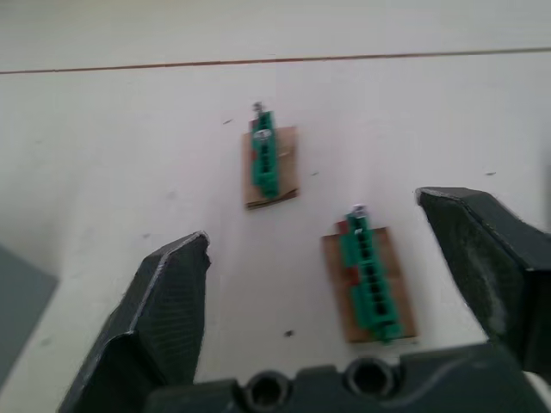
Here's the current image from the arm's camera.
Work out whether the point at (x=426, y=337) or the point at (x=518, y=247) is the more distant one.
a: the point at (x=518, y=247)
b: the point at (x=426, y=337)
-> b: the point at (x=426, y=337)
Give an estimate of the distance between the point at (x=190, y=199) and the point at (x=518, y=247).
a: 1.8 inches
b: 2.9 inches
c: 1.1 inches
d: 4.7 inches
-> d: 4.7 inches
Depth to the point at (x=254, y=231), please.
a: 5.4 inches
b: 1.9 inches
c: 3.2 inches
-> a: 5.4 inches
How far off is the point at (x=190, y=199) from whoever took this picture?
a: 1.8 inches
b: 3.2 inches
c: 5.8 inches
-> c: 5.8 inches
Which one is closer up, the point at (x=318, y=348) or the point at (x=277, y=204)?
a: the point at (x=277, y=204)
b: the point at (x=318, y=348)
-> b: the point at (x=318, y=348)
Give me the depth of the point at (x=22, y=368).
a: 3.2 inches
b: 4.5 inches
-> b: 4.5 inches
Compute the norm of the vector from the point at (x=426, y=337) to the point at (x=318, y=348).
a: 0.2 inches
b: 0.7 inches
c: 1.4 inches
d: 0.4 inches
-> c: 1.4 inches
